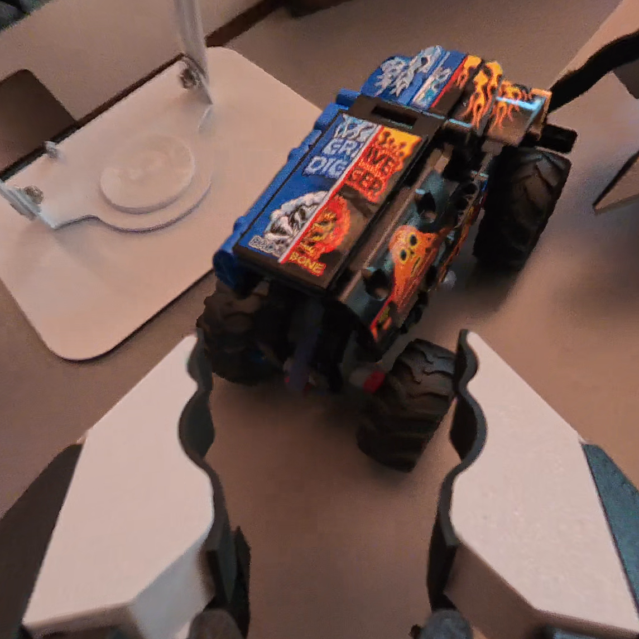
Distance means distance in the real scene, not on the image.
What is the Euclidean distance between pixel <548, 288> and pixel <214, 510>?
8.7 in
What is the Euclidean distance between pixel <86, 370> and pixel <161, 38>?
11.2 in
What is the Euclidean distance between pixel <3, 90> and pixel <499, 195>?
15.8 in
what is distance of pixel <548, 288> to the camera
9.4 in
